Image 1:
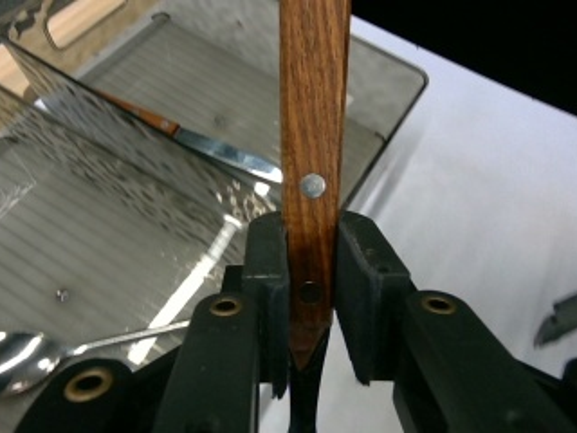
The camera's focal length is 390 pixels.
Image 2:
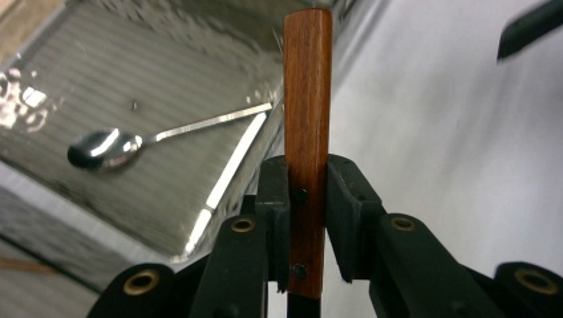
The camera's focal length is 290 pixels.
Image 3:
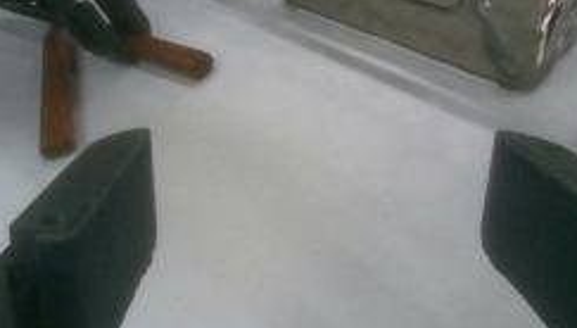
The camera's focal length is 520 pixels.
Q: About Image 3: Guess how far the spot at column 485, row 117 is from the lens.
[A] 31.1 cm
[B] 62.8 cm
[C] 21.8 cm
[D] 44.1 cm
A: C
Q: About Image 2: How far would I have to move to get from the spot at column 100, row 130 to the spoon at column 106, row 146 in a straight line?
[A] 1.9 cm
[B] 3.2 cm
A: A
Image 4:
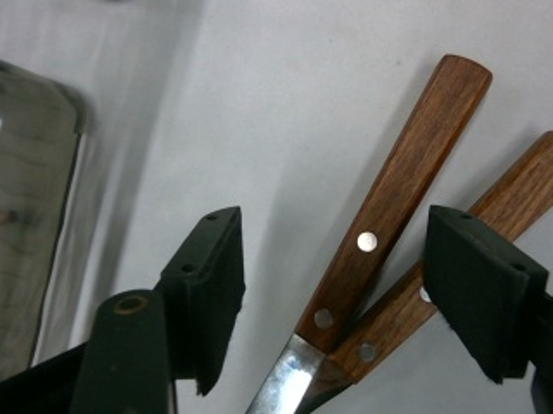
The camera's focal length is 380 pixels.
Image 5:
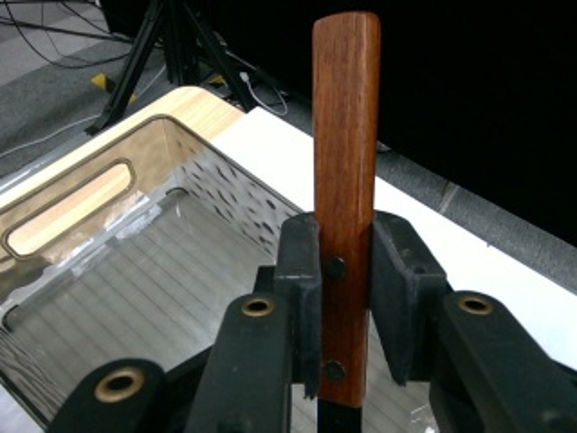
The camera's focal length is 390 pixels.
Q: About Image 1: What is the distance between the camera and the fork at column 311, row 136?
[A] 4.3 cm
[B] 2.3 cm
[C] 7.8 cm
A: C
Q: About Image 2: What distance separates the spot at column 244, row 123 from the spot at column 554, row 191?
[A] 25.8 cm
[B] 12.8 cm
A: A
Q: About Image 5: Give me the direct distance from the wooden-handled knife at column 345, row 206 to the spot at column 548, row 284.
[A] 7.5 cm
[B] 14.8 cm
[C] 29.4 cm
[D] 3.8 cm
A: C
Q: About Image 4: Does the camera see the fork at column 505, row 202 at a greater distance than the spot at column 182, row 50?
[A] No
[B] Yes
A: A
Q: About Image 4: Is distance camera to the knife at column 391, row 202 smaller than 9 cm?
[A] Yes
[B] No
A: B
